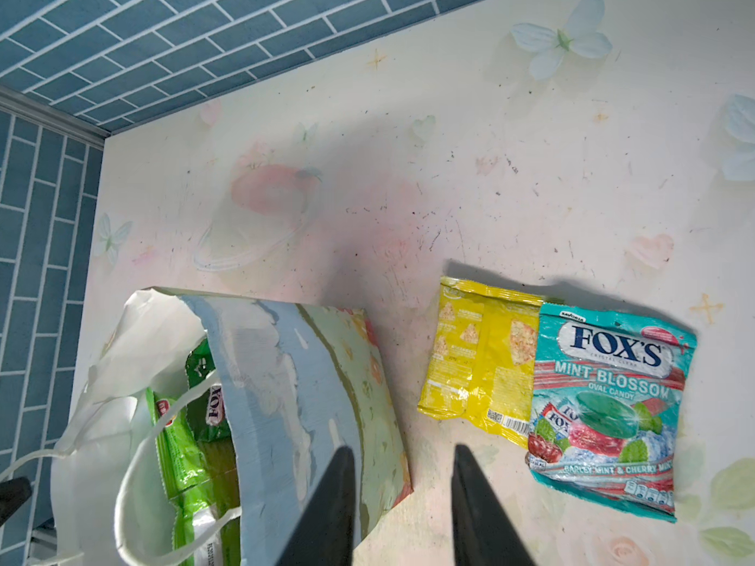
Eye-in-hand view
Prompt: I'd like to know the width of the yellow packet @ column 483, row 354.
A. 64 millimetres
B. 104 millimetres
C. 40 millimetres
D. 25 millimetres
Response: B

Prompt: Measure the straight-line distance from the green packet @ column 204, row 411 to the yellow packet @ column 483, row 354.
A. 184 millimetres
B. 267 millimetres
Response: B

